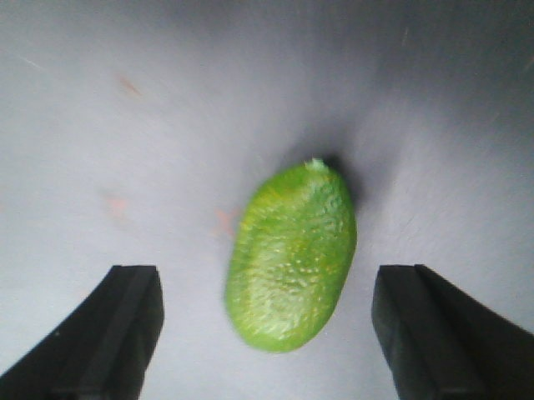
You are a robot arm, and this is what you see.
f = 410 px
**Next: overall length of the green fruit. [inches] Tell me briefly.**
I'd say 3.2 in.

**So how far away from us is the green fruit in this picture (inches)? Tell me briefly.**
Around 6.4 in.

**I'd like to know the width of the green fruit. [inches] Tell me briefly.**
Roughly 1.9 in.

